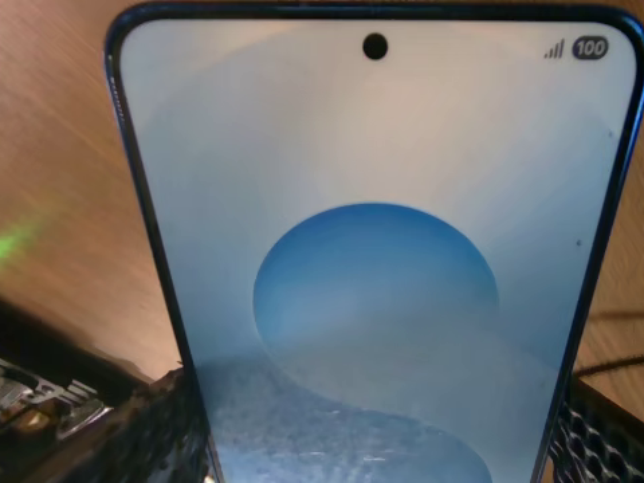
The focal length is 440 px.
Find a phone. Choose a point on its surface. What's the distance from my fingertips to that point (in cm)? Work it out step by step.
Where the fingertips would meet: at (381, 396), depth ≈ 9.5 cm
Phone: at (380, 146), depth ≈ 6.7 cm
Ahead = object depth − fingertip depth = 6.7 − 9.5 = -2.8 cm
Right of the fingertips ≈ 0.0 cm
Down from the fingertips ≈ -4.8 cm
Straight-line distance = √(ahead² + right² + down²) = √((-2.8)² + 0.0² + (-4.8)²) = 5.6 cm
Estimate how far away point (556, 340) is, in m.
0.081
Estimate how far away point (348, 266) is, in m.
0.076
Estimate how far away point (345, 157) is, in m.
0.068
